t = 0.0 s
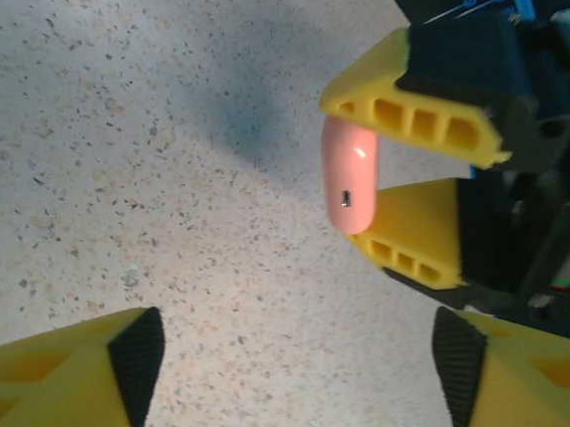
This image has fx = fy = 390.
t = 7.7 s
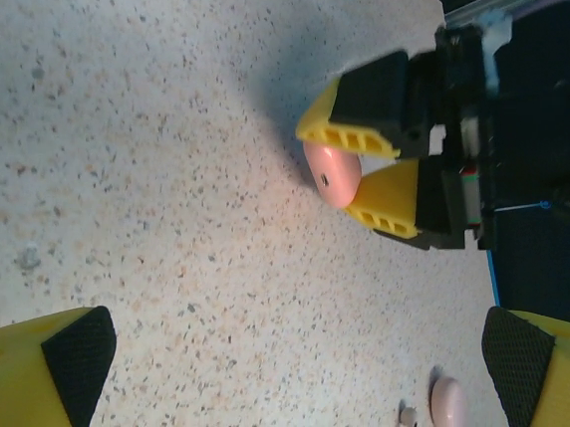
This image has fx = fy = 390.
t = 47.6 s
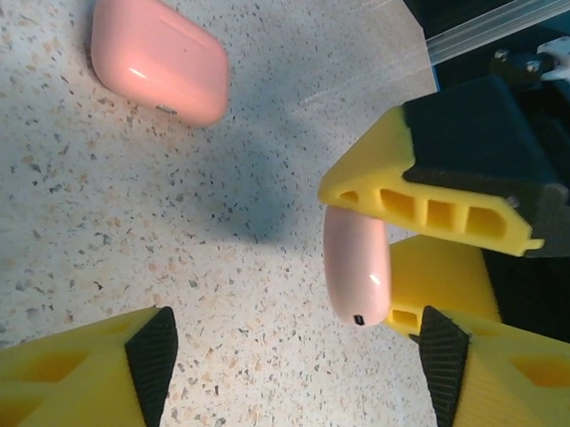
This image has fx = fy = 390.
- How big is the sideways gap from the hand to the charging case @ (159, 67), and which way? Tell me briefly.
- Best guess: 5 cm left.
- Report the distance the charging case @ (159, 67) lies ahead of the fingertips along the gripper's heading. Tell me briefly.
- Around 8 cm to go.
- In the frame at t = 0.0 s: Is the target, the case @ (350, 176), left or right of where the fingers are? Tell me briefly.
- right
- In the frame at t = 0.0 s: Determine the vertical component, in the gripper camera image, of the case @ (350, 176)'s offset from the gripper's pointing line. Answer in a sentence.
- Nudge it 1 cm up.
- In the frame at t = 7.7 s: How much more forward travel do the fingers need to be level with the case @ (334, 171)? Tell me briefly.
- 14 cm.
